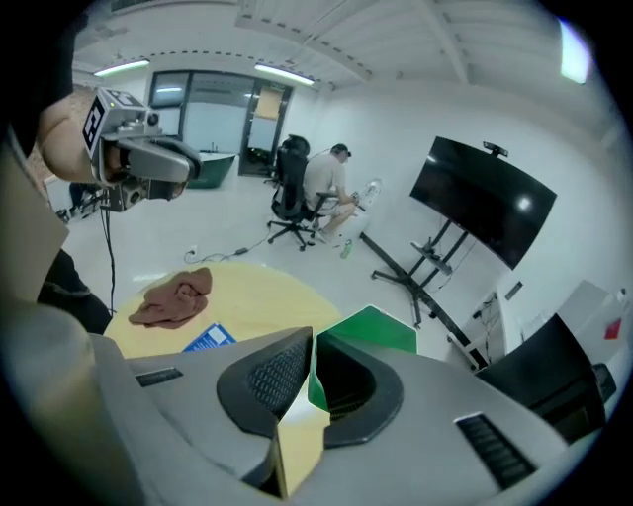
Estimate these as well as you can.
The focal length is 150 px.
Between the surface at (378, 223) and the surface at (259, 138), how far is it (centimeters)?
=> The estimated distance from the surface at (378, 223) to the surface at (259, 138) is 608.0 centimeters.
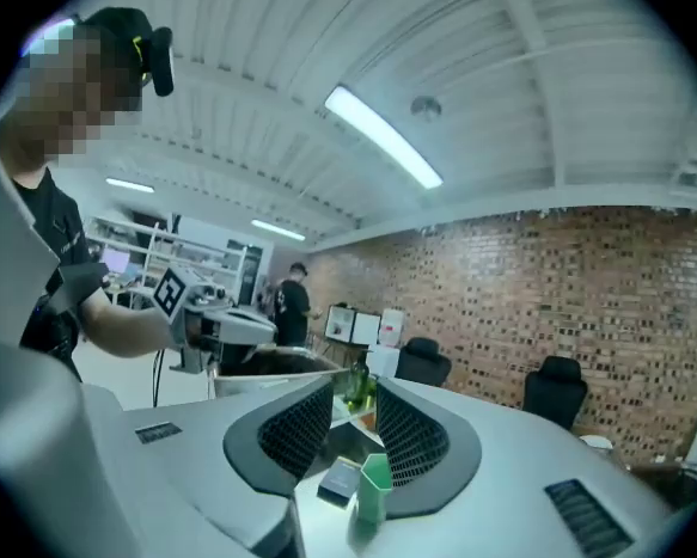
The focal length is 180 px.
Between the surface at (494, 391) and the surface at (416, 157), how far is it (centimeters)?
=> The estimated distance from the surface at (494, 391) to the surface at (416, 157) is 275.6 centimeters.
